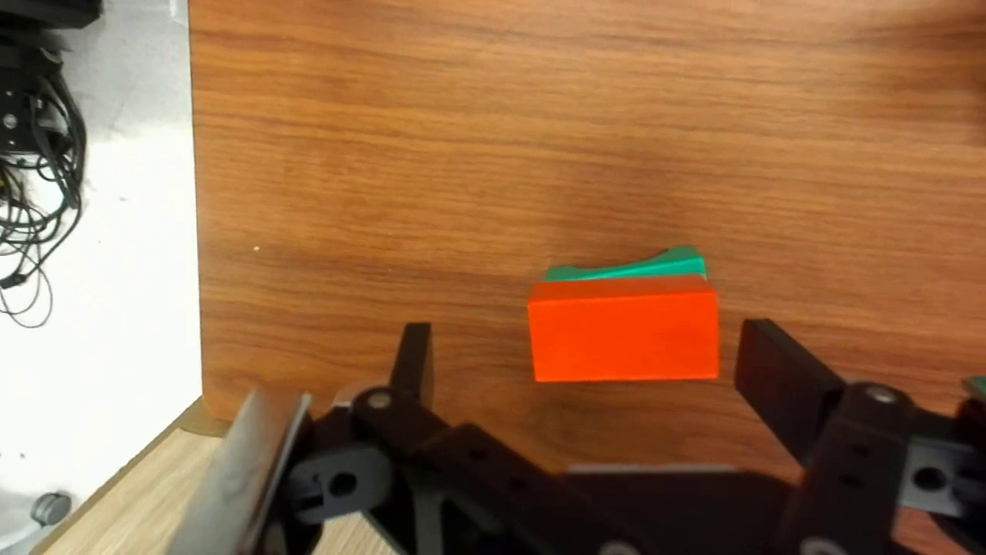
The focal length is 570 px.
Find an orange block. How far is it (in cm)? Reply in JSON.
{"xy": [625, 339], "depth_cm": 19.2}
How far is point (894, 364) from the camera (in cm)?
23.8
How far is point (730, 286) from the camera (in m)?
0.245
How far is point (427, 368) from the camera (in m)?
0.138
